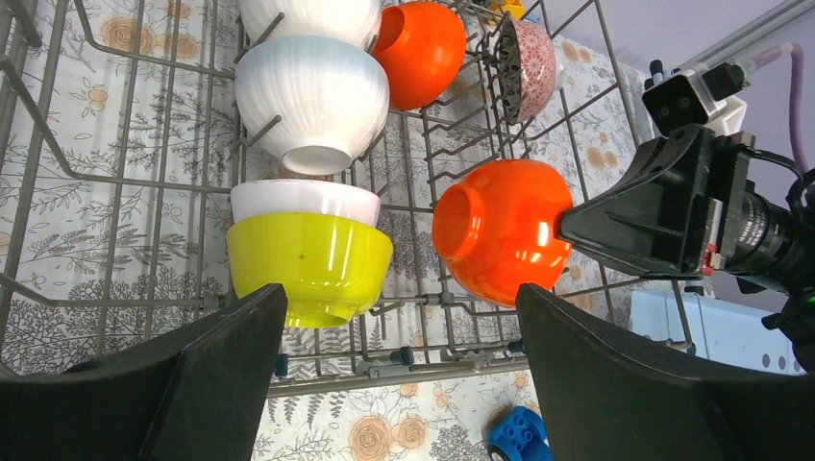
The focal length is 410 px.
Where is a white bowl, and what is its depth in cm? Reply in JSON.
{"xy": [309, 79], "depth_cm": 27.2}
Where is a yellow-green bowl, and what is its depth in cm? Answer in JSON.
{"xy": [318, 254], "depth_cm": 24.2}
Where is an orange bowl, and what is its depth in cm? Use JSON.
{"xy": [420, 48], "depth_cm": 38.1}
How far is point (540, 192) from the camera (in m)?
0.264
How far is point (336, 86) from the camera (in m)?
0.278
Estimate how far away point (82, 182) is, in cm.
31.1
